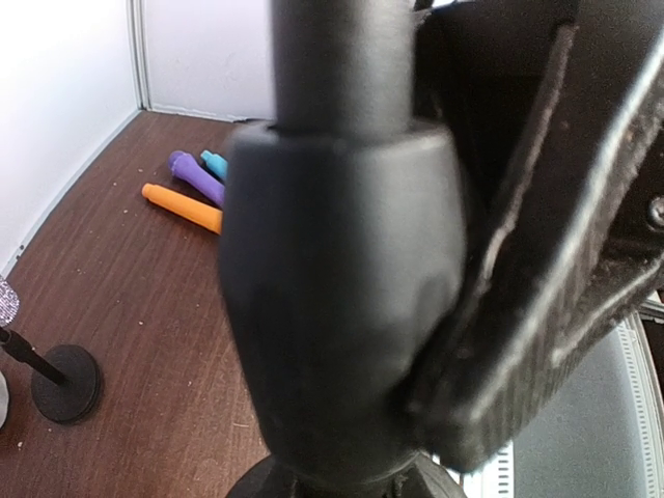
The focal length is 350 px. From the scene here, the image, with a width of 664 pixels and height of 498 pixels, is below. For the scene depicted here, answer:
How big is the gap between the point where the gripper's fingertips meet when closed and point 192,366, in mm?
375

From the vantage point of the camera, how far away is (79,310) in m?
0.41

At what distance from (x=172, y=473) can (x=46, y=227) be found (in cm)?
47.8

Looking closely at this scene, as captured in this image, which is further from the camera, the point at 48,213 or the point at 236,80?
the point at 236,80

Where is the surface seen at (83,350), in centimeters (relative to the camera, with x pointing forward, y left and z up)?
(36.4, 33.9, -11.9)

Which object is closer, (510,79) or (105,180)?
(510,79)

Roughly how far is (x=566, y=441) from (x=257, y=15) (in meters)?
0.98

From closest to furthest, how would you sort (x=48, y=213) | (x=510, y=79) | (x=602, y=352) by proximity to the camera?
(x=510, y=79)
(x=48, y=213)
(x=602, y=352)

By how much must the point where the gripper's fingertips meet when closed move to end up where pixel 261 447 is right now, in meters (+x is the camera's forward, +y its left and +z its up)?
(0.272, 0.095, -0.168)

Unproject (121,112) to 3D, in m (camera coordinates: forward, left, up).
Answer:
(0.685, 0.534, 0.357)

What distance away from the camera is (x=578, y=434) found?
1.412 ft

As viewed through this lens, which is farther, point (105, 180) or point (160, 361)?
point (105, 180)

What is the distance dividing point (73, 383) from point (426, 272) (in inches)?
18.95

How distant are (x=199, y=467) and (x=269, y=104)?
0.75m

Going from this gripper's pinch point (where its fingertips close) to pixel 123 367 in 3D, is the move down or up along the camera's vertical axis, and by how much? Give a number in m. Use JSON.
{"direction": "down", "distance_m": 0.087}

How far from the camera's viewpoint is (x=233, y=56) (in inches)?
26.74

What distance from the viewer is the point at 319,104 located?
33 mm

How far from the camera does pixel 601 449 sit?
0.41m

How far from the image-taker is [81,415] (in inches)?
12.56

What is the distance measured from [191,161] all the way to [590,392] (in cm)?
83.0

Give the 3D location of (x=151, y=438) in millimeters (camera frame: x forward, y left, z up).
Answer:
(338, 226, -213)

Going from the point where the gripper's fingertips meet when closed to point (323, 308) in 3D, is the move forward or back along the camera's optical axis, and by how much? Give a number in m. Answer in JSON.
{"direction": "back", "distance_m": 0.053}

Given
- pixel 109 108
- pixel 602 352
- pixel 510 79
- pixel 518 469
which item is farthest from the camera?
pixel 109 108

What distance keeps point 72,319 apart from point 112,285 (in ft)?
0.27

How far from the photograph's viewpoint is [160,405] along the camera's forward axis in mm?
365

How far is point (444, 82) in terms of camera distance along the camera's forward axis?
0.07 meters

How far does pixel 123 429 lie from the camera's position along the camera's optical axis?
13.14 inches
